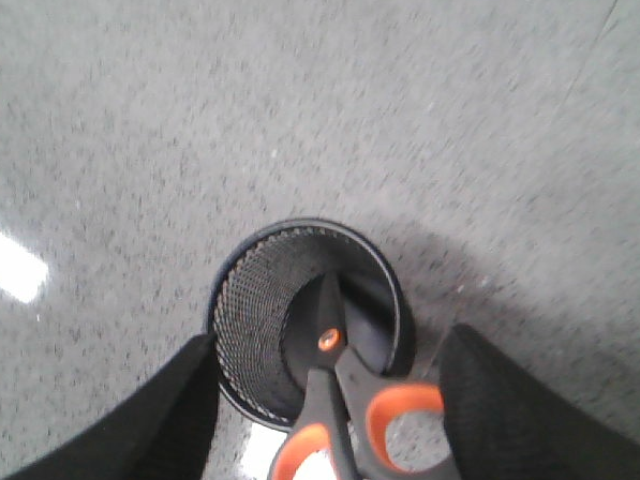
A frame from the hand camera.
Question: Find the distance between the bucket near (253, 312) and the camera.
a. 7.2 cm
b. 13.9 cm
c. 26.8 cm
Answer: c. 26.8 cm

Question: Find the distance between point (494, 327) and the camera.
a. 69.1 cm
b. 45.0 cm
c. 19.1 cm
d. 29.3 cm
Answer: d. 29.3 cm

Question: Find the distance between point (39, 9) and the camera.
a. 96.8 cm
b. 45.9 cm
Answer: b. 45.9 cm

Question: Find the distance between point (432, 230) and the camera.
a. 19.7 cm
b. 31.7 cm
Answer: b. 31.7 cm

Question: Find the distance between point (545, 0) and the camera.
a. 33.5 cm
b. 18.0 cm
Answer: a. 33.5 cm

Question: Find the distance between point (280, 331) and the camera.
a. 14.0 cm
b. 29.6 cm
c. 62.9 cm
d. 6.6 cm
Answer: b. 29.6 cm

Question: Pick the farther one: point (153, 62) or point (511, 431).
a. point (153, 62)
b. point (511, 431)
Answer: a. point (153, 62)

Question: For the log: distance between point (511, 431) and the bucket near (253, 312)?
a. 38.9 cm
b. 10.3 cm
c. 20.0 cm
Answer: c. 20.0 cm

